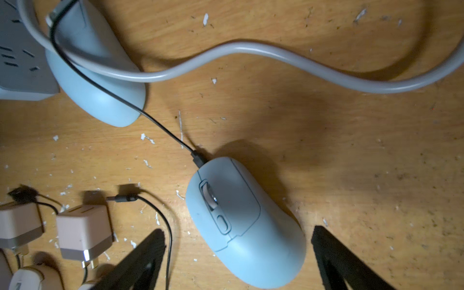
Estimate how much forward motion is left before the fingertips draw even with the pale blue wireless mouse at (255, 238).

0.3 inches

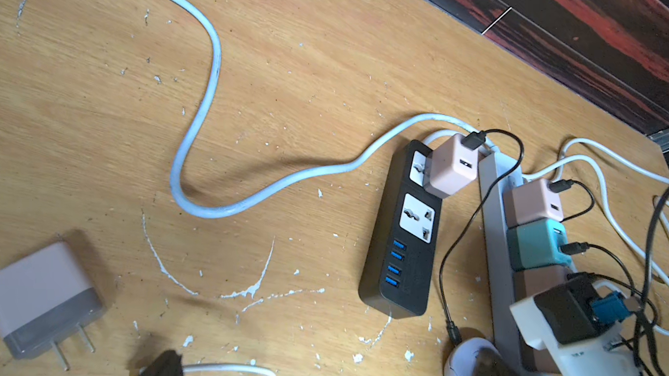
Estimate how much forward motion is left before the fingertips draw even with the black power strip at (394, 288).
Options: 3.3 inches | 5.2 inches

5.2 inches

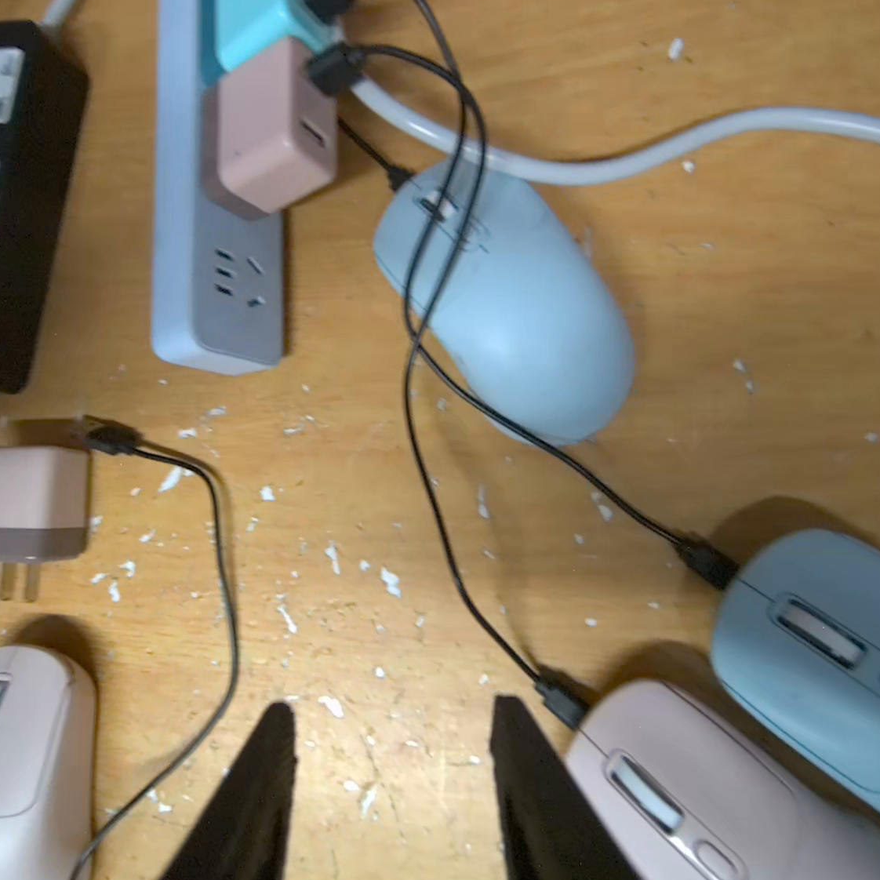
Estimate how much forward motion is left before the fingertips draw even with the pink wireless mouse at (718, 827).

0.9 inches

